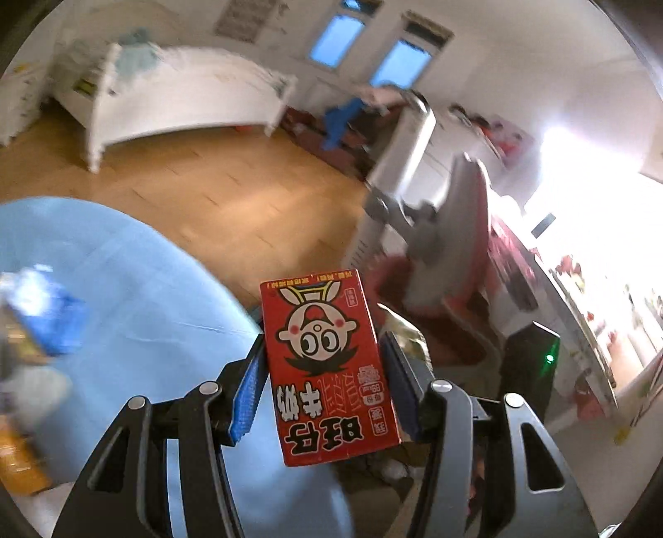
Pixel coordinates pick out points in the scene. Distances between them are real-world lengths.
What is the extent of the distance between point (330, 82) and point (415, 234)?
3175 mm

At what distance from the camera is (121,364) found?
0.133 metres

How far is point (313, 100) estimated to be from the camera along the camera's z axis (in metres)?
2.753

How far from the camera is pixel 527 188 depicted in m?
1.610

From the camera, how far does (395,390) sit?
0.093m

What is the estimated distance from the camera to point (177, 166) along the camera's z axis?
1.233m

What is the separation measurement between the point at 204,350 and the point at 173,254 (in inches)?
3.93

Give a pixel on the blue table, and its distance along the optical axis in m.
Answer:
(136, 289), 0.172 m

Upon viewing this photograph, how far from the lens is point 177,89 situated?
39.57 inches

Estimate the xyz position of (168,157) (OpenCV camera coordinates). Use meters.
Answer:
(-0.984, -0.755, 1.258)

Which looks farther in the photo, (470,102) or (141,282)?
(470,102)

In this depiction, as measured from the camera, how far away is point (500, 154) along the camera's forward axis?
1.677 meters

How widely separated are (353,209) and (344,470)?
1761 mm

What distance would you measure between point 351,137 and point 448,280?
222.9 centimetres

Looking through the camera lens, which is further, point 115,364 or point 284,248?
point 284,248

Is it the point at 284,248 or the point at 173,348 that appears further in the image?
the point at 284,248

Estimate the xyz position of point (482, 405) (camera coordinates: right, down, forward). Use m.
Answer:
(0.057, 0.046, 0.071)

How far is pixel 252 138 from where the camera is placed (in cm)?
207.3
